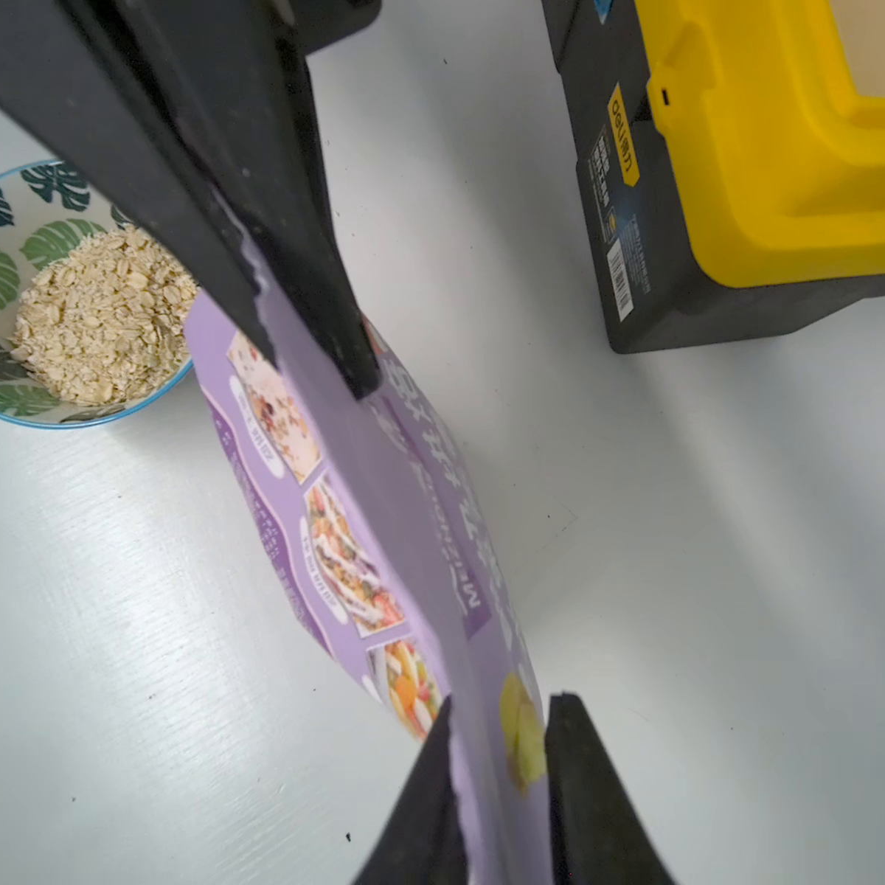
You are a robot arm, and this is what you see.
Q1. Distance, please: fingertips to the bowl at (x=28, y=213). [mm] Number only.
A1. 313

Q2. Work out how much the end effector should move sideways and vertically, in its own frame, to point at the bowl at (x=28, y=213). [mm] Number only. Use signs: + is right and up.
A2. [-235, 70]

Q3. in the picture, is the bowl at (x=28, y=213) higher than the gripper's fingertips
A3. yes

